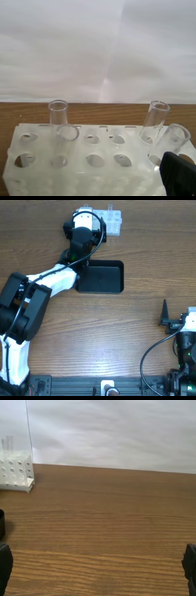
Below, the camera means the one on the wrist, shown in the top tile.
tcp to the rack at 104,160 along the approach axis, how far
The rack at 104,160 lies ahead of the gripper tips, along the gripper axis, by 54 millimetres.
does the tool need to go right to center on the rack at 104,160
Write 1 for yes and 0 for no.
1
